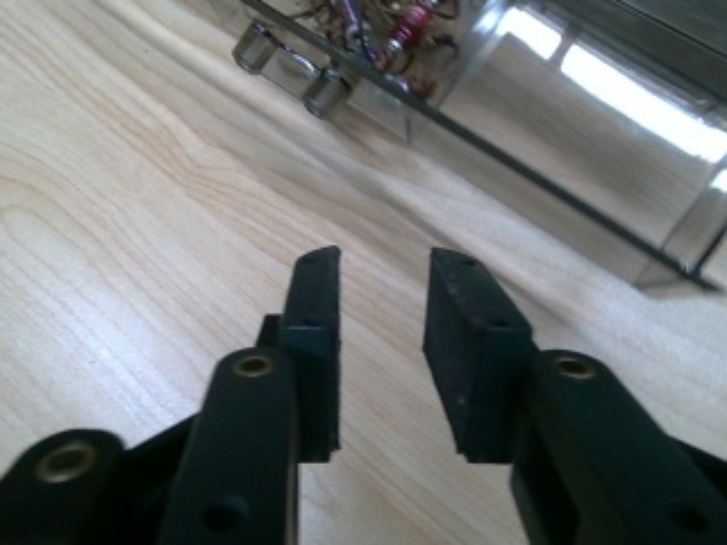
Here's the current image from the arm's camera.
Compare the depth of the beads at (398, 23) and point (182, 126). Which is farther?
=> Between the beads at (398, 23) and point (182, 126), the one lying at greater depth is point (182, 126).
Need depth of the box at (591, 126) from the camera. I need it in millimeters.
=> The estimated depth of the box at (591, 126) from the camera is 170 mm.
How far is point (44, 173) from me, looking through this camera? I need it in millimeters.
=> The camera is separated from point (44, 173) by 172 mm.
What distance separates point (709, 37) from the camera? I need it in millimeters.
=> In camera coordinates, point (709, 37) has a depth of 175 mm.
